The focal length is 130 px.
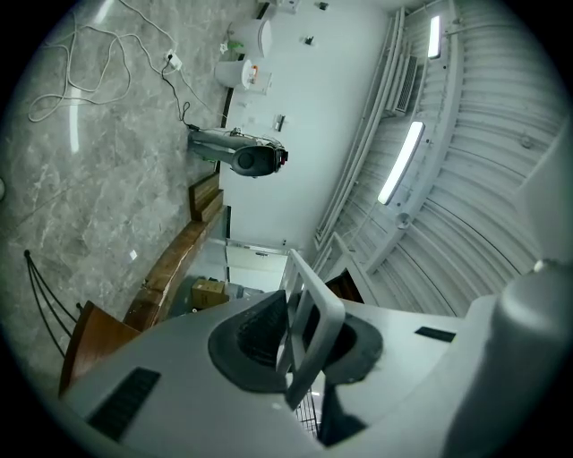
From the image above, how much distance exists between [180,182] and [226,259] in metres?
2.752

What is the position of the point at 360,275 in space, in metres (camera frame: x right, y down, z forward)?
(1.142, 0.765, 1.945)

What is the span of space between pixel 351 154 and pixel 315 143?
31.03 inches

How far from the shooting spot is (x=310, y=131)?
7.268ft

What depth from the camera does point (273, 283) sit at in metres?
4.498

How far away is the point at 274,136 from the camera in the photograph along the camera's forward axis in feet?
7.261

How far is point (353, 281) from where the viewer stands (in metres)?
2.240

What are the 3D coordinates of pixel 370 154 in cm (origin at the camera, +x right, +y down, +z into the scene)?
(169.9, -152.6, 237.3)

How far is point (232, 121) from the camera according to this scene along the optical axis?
1.958 m

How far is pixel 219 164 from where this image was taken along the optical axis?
233.0 cm

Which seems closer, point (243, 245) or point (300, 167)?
point (300, 167)

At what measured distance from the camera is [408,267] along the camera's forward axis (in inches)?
56.10

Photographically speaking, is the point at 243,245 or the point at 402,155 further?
the point at 243,245

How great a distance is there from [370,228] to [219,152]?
255.9 centimetres

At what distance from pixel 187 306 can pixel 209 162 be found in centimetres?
223.8

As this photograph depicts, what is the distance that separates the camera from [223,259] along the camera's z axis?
327.6 centimetres

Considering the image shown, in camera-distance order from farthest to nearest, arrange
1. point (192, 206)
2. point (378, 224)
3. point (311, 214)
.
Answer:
point (311, 214), point (378, 224), point (192, 206)

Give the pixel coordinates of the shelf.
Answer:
[314, 309]
